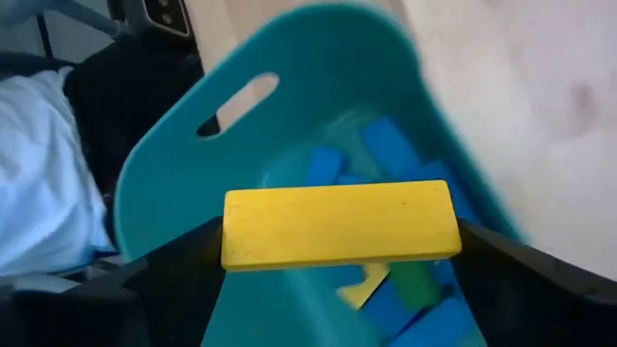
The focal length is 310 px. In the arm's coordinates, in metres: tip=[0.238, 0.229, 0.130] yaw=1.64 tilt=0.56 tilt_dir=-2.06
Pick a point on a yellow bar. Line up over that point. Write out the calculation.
Yellow bar: pixel (384, 222)
Going straight down, the gripper lands at: (340, 227)
Offset right in the picture ≈ 0.016 m
Offset up in the picture ≈ 0.005 m
Picture right, in the arm's axes = (cos(yaw), sin(yaw)) = (cos(1.64), sin(1.64)) = (-0.069, 0.998)
Picture up, in the arm's axes = (-sin(yaw), cos(yaw)) = (-0.998, -0.069)
Move = offset right * picture right + offset up * picture up = 0.016 * (-0.069, 0.998) + 0.005 * (-0.998, -0.069) = (-0.006, 0.016) m
New position = tip + move = (0.238, 0.229) + (-0.006, 0.016) = (0.232, 0.245) m
Length of the move = sqrt((-0.006)^2 + 0.016^2) = 0.017 m
Lined up already (within 0.02 m)? 0.017 < 0.02, so yes
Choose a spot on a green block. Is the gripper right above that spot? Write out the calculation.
Green block: pixel (416, 285)
Going straight down, the gripper lands at: (340, 227)
Offset right in the picture ≈ 0.010 m
Offset up in the picture ≈ -0.060 m
Picture right, in the arm's axes = (cos(yaw), sin(yaw)) = (cos(1.64), sin(1.64)) = (-0.069, 0.998)
Picture up, in the arm's axes = (-sin(yaw), cos(yaw)) = (-0.998, -0.069)
Move = offset right * picture right + offset up * picture up = 0.010 * (-0.069, 0.998) + (-0.060) * (-0.998, -0.069) = (0.059, 0.014) m
New position = tip + move = (0.238, 0.229) + (0.059, 0.014) = (0.297, 0.243) m
Length of the move = sqrt(0.059^2 + 0.014^2) = 0.061 m
Lined up (within 0.02 m)? 0.061 >= 0.02, so no
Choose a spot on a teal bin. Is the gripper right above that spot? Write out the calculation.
Teal bin: pixel (335, 48)
Going straight down, the gripper lands at: (340, 227)
Offset right in the picture ≈ -0.021 m
Offset up in the picture ≈ 0.076 m
Picture right, in the arm's axes = (cos(yaw), sin(yaw)) = (cos(1.64), sin(1.64)) = (-0.069, 0.998)
Picture up, in the arm's axes = (-sin(yaw), cos(yaw)) = (-0.998, -0.069)
Move = offset right * picture right + offset up * picture up = -0.021 * (-0.069, 0.998) + 0.076 * (-0.998, -0.069) = (-0.074, -0.026) m
New position = tip + move = (0.238, 0.229) + (-0.074, -0.026) = (0.164, 0.203) m
Length of the move = sqrt((-0.074)^2 + (-0.026)^2) = 0.078 m
Lined up (within 0.02 m)? 0.078 >= 0.02, so no
